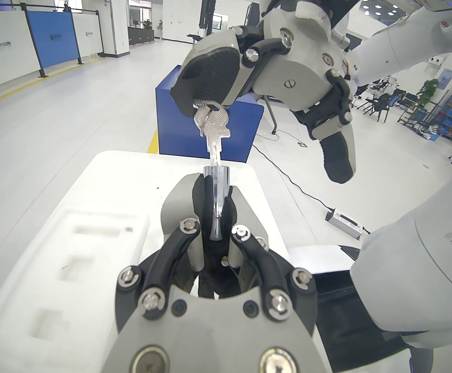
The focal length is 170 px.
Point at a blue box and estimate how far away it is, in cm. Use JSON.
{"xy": [176, 116], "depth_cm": 64.1}
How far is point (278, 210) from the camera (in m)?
1.415
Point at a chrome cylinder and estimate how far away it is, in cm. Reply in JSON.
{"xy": [215, 198], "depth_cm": 11.0}
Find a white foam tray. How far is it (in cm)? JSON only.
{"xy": [70, 247], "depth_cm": 32.5}
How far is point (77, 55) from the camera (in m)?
3.626
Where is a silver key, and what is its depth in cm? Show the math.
Position in the image: (213, 129)
Opposite edges: (199, 134), (228, 121)
Apparent span = sqrt((228 - 199)^2 + (134 - 121)^2) = 32 px
Real span ≈ 2.5 cm
Depth = focal length * real span / apparent span = 170 * 2.5 / 32 = 13.3 cm
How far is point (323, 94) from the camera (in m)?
0.128
